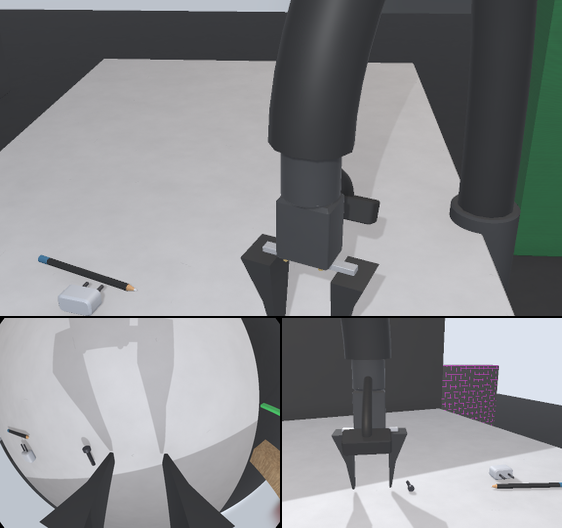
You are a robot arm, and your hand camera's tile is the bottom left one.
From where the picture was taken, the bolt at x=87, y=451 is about 12 centimetres away.
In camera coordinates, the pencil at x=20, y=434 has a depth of 12 centimetres.
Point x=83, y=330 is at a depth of 7 centimetres.
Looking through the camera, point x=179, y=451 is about 13 centimetres away.
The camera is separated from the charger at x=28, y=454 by 13 centimetres.
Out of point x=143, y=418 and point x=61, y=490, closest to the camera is point x=143, y=418.
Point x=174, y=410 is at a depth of 11 centimetres.
